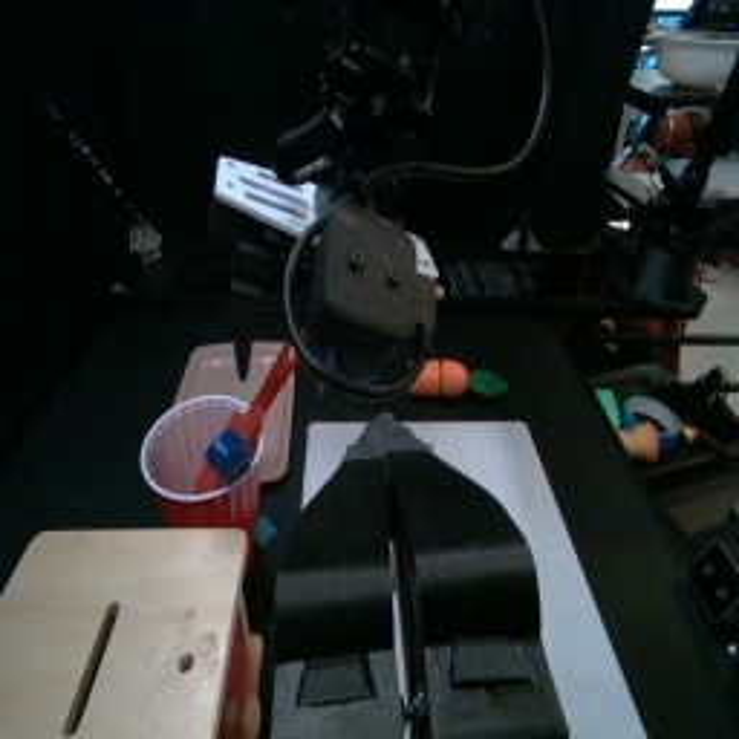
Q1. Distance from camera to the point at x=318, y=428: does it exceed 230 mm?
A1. Yes.

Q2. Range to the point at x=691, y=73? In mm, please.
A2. About 860 mm.

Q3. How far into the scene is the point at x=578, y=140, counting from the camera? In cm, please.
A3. About 74.9 cm.

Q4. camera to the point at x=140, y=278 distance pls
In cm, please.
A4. About 75.4 cm.

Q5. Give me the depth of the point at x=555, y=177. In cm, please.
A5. About 77.3 cm.

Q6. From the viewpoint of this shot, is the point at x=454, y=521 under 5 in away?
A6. Yes.

